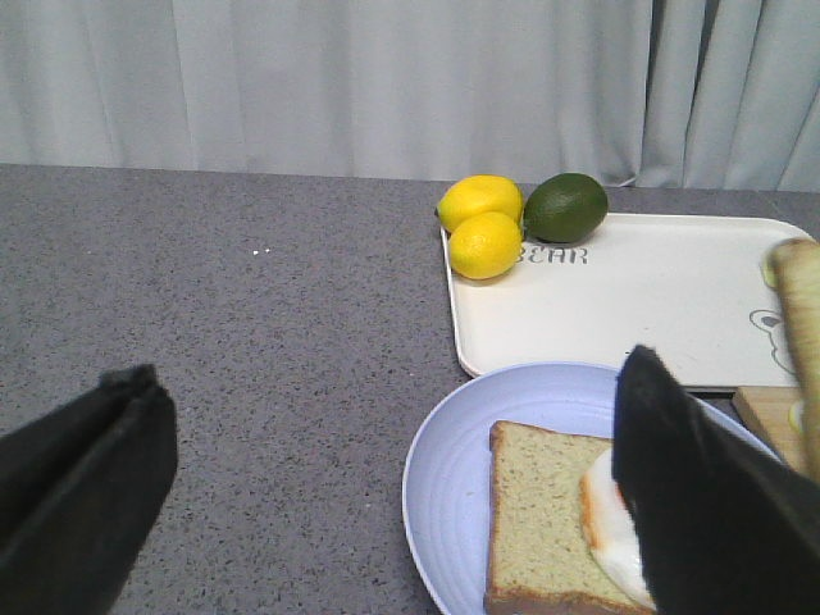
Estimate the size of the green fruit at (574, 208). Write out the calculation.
True size ≈ 7.9 cm
Opposite edges: (524, 208), (607, 208)
Apparent size = 607 - 524 = 83 px
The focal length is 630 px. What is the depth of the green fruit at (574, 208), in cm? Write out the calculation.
Depth = focal length * true size / apparent size = 630 * 7.9 / 83 = 60.0 cm
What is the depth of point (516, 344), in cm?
49.8
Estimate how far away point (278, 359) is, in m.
0.468
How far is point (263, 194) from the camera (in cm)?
69.8
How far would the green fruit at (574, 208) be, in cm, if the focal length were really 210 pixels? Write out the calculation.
Depth = focal length * true size / apparent size = 210 * 7.9 / 83 = 20.0 cm
